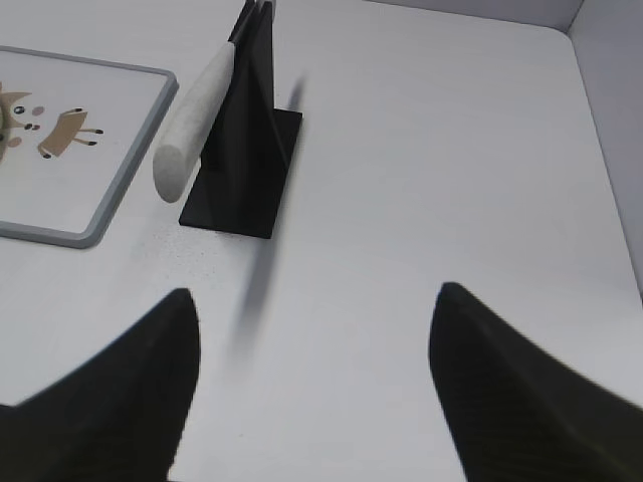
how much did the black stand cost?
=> Can't tell the stand's price from a photo.
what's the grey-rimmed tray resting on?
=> the white tabletop
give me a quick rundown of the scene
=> A white tabletop seen from above, mostly empty on the right. Toward the upper left there's a black upright stand with a long pale object by it, and at the left edge a white tray with a grey rim and a cartoon-like print. Two dark, blurry gripper fingers show at the bottom.
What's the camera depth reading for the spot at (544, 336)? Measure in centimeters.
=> 37.3 centimetres from the camera.
